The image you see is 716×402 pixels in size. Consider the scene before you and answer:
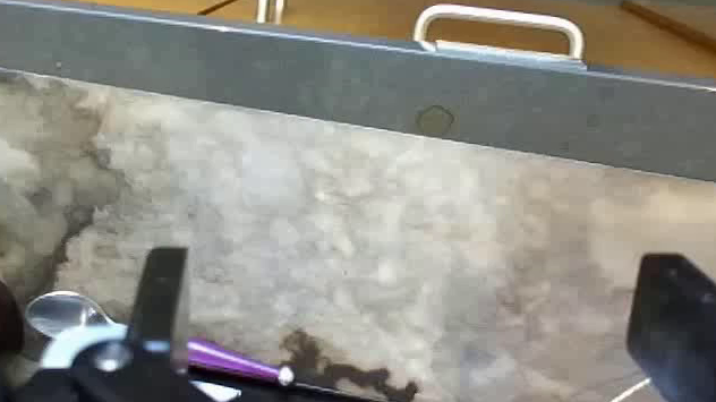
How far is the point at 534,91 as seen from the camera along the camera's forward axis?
0.447 m

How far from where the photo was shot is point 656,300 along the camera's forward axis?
16.0 cm

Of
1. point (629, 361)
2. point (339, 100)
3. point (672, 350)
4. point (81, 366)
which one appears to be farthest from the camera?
point (629, 361)

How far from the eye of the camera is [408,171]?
0.465m

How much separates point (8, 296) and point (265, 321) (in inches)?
6.60

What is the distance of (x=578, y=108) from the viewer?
44.7 cm

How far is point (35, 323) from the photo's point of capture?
0.513 m

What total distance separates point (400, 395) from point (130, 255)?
0.185 metres

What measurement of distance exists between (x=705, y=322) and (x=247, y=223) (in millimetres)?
361

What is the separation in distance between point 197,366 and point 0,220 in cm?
15.4

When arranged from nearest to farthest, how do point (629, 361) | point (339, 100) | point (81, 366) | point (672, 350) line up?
point (81, 366) → point (672, 350) → point (339, 100) → point (629, 361)

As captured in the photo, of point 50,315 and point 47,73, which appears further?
point 50,315

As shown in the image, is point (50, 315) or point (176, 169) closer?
point (176, 169)

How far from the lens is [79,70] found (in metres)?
0.461

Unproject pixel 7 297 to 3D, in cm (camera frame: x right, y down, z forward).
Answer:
(-22.4, 6.2, 51.1)

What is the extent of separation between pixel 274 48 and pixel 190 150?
0.077m

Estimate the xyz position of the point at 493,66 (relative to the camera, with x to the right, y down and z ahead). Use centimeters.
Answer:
(7.0, -7.1, 44.5)

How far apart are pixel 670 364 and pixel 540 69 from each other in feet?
1.009

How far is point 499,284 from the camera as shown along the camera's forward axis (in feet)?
1.575

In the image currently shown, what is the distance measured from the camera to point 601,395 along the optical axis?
1.622 feet

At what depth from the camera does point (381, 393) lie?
0.509 meters

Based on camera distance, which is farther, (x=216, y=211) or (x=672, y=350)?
(x=216, y=211)

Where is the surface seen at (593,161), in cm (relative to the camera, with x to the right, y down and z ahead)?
(12.2, -2.1, 45.4)
